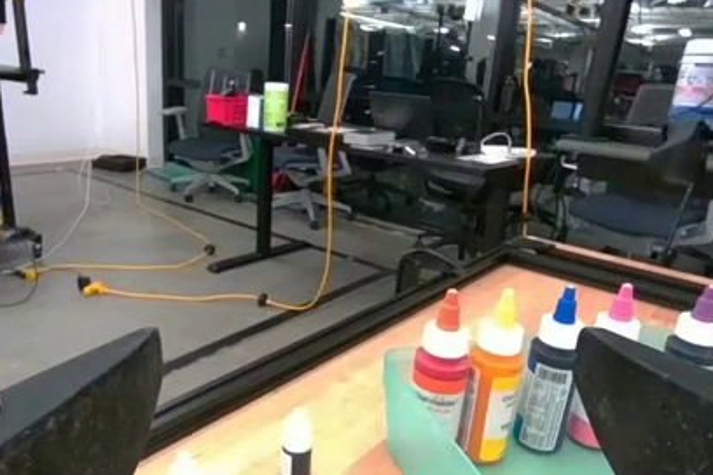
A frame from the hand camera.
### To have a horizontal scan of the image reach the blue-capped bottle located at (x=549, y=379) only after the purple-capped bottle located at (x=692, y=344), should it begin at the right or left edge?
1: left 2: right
2

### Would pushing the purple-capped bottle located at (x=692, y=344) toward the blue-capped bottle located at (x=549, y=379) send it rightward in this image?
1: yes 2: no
2

